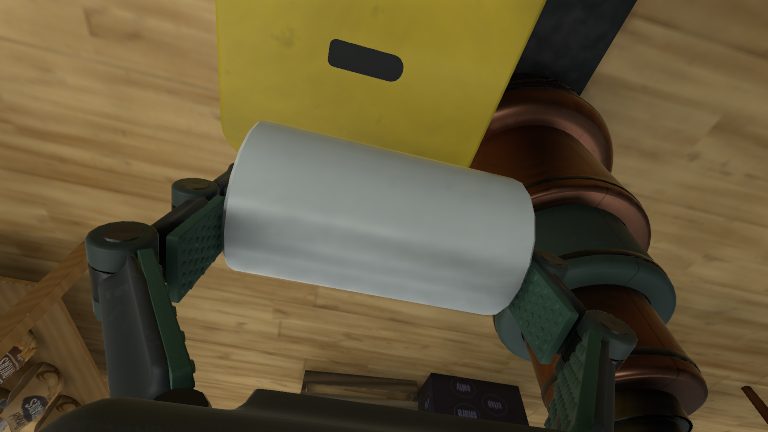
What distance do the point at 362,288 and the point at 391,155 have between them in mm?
58

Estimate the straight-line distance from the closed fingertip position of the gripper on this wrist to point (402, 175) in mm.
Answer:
40

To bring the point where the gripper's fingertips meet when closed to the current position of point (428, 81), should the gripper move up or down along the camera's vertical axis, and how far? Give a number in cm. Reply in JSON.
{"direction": "up", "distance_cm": 13.1}

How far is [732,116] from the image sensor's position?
3.251 ft

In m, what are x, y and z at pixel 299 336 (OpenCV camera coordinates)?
(-0.427, 0.610, 1.735)

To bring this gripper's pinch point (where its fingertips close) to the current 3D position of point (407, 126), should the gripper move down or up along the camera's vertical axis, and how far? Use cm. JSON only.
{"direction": "up", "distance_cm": 9.5}

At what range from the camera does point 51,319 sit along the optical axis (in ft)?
4.345

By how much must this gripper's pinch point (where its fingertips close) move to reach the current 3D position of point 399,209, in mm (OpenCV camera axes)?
(9, -5, -40)

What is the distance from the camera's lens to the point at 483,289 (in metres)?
0.140

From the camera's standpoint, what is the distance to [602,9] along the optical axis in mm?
833

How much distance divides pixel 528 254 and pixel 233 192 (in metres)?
0.115

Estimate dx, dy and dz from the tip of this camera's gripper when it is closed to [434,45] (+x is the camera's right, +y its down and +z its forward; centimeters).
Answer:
(4.9, -15.5, 13.6)

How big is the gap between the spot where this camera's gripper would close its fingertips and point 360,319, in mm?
1547

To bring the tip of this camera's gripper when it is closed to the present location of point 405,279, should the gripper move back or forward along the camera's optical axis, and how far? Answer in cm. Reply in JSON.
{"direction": "back", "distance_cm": 3.3}

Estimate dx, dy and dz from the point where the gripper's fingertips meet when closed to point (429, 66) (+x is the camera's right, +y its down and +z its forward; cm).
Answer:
(4.6, -14.1, 14.7)

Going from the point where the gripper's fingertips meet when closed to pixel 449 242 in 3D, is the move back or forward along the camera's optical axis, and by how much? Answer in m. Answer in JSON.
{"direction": "back", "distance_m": 0.038}

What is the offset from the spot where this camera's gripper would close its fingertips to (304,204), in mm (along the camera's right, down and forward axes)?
(-26, -7, -45)

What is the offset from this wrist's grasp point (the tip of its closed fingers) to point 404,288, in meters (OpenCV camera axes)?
(0.012, 0.027, -0.029)

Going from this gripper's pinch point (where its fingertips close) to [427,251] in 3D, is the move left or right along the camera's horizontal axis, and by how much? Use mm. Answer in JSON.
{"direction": "right", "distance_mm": 20}
